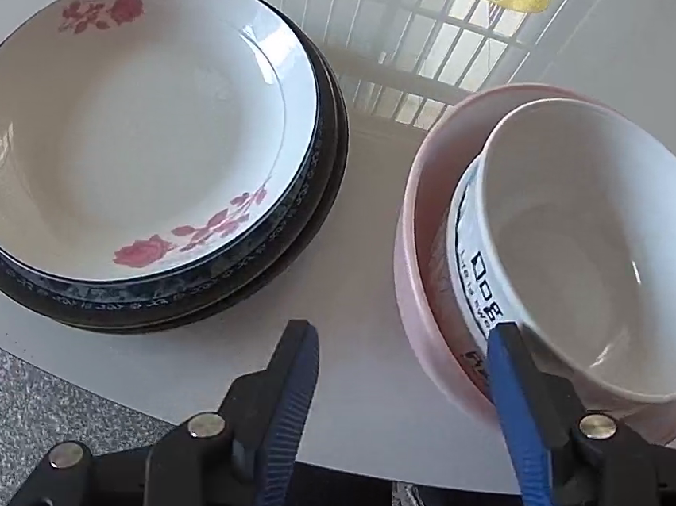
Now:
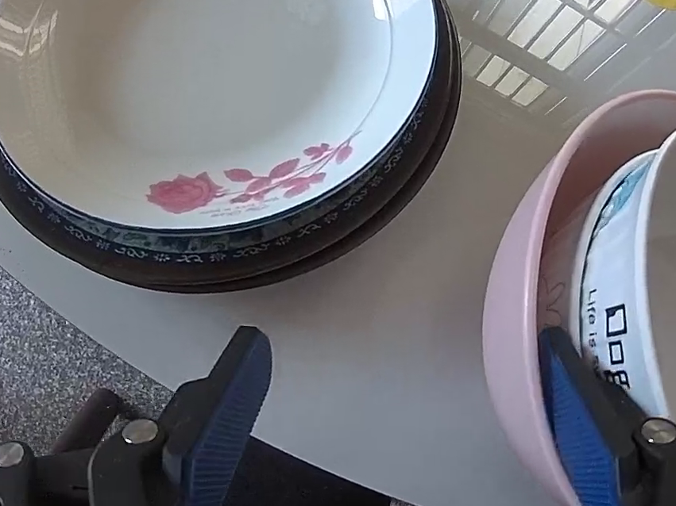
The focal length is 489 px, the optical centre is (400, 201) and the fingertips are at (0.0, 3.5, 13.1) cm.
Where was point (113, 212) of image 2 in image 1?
[92, 275]
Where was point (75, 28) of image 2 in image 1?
[29, 135]
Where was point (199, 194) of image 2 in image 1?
[155, 251]
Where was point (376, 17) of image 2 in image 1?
[267, 83]
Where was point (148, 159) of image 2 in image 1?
[109, 231]
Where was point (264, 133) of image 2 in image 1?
[197, 194]
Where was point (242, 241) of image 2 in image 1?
[195, 281]
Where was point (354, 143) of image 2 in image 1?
[268, 186]
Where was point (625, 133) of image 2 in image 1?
[472, 131]
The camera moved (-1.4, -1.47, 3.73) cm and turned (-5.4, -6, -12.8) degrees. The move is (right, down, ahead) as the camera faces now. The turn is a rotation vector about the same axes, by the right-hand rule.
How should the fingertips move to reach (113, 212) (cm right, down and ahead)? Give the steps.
Same point in image 1: (92, 275)
Lens distortion: large, but it mostly cancels out here
Without the rotation = (92, 275) rotated by (5.4, 6, 12.8) degrees = (157, 166)
Shift in y = 166 - 212 = -46 px
Pixels from centre = 166 - 201 = -35 px
Depth = (focal length * move down - pixels from centre * move ahead) / shift = (489 * (-1.47) - (-35) * 3.73) / (-46) = (-718.83 - (-130.55)) / (-46) = -588.28 / (-46) = 12.8 cm
Right of the camera ~ -8.6 cm
Down from the camera ~ 0.3 cm
From the fingertips = (right, down, depth) - fingertips = (-8.6, 0.3, 12.8) - (0.0, 3.5, 13.1) = (-8.6, -3.2, -0.3) cm
Would the fingertips close on that exact spot? no
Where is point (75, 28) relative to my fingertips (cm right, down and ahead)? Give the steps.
Same point in image 1: (29, 135)
Lens distortion: too large to triangulate
Depth ~ 15.1 cm
Right of the camera ~ -12.7 cm
Down from the camera ~ -6.8 cm
From the fingertips = (right, down, depth) - fingertips = (-12.7, -6.8, 15.1) - (0.0, 3.5, 13.1) = (-12.7, -10.3, 2.0) cm
Would the fingertips close on that exact spot? no
